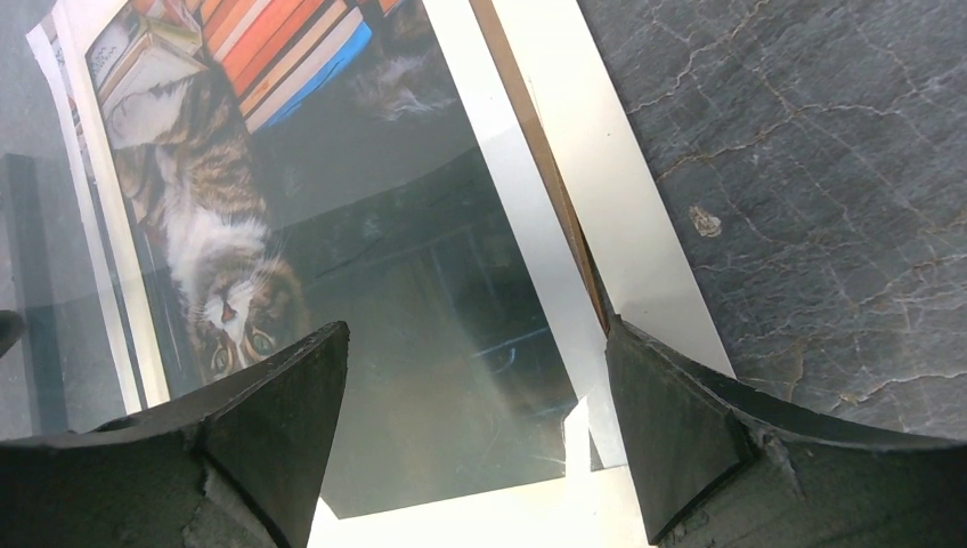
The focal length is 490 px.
The backing board at column 546, row 171 — left of the gripper or not? Answer yes or no.
no

Estimate depth: the backing board at column 546, row 171. A rough figure will do.
16 cm

